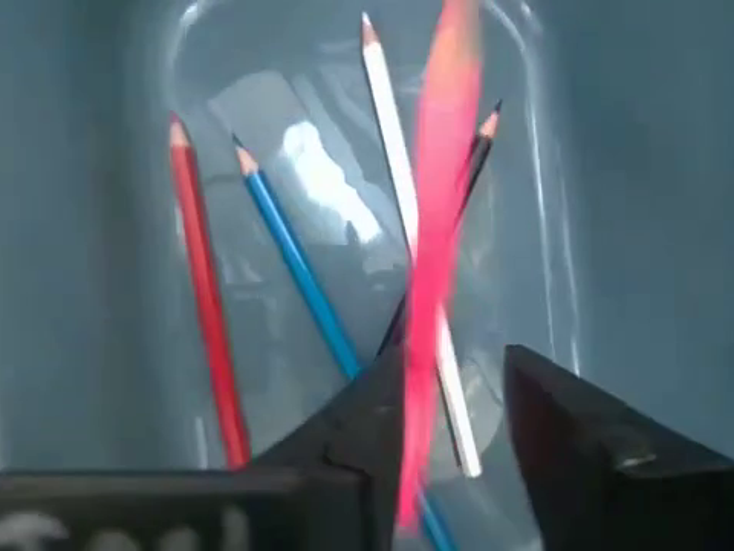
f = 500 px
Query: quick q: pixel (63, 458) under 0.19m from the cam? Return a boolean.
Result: true
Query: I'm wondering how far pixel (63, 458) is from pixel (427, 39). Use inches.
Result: Roughly 6.8in.
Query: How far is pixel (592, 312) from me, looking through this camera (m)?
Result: It's 0.179m away.
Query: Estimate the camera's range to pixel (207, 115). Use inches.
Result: I'd say 7.0in.
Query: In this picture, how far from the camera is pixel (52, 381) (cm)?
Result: The camera is 12.2cm from pixel (52, 381).
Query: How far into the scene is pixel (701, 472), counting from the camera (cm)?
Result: 4.2cm or so.
